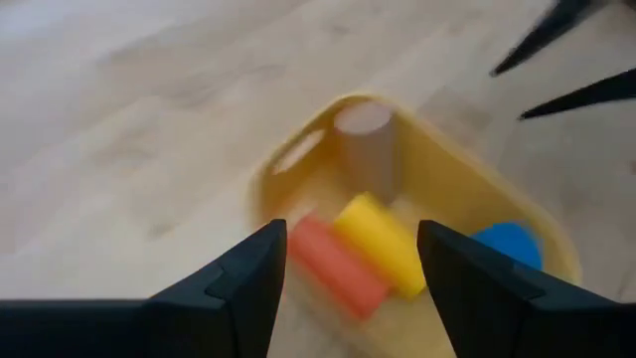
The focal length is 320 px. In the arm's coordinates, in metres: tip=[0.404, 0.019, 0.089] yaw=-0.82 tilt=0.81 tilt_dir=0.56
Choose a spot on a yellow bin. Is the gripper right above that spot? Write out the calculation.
Yellow bin: at (455, 194)
Spot straight below the gripper: (314, 273)
Error right in the image: about 0.083 m
Error up in the image: about 0.047 m
Image right, in the arm's axes = (cos(yaw), sin(yaw)) = (cos(-0.82), sin(-0.82)) = (0.682, -0.731)
Image up, in the arm's axes = (-sin(yaw), cos(yaw)) = (0.731, 0.682)
Move = error right * image right + error up * image up = 0.083 * (0.682, -0.731) + 0.047 * (0.731, 0.682) = (0.091, -0.029) m
Goal = tip + move = (0.404, 0.019) + (0.091, -0.029) = (0.495, -0.010) m
Distance to move = sqrt(0.091^2 + (-0.029)^2) = 0.096 m
Lined up (within 0.02 m)? 0.096 >= 0.02, so no
